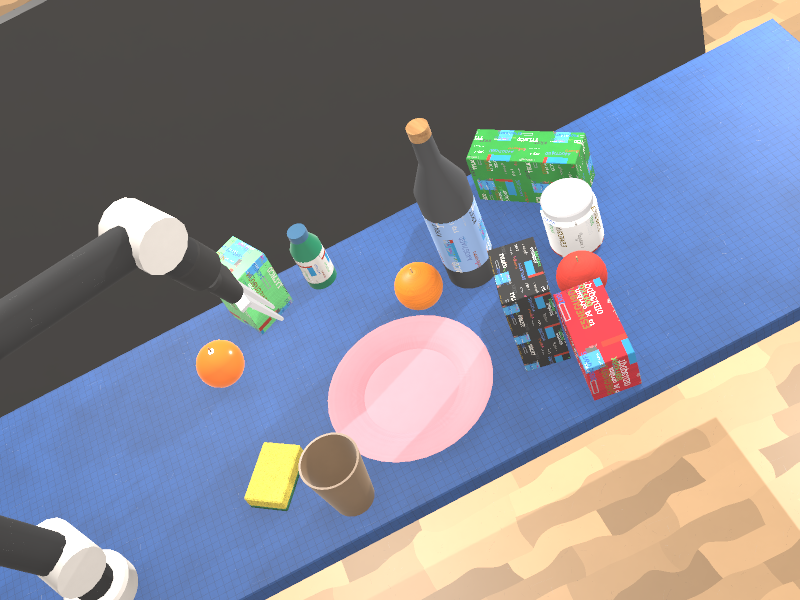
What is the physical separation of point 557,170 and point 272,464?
0.587m

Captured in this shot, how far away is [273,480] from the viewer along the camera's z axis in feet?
4.929

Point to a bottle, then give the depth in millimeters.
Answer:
(450, 211), 1503 millimeters

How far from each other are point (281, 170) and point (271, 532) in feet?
2.366

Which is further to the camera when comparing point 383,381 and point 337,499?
point 383,381

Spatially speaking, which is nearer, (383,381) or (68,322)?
(383,381)

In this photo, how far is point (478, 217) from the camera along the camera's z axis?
155.3cm

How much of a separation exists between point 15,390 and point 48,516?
539 millimetres

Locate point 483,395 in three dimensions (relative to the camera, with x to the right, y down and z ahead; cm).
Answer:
(11.3, 12.9, 149.9)

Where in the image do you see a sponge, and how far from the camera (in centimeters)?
(274,477), 150.5 centimeters

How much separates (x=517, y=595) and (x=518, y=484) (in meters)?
0.233

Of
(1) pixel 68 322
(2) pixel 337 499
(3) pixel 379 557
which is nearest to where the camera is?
(2) pixel 337 499

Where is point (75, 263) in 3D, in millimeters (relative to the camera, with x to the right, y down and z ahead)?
(-370, -42, 1264)

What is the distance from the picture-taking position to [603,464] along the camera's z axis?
2.203 meters

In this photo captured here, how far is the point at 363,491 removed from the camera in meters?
1.429

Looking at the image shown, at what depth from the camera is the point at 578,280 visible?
1514mm

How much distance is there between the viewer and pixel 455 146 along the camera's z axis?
2074 millimetres

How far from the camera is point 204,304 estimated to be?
2115mm

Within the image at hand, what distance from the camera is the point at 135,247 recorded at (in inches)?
50.95
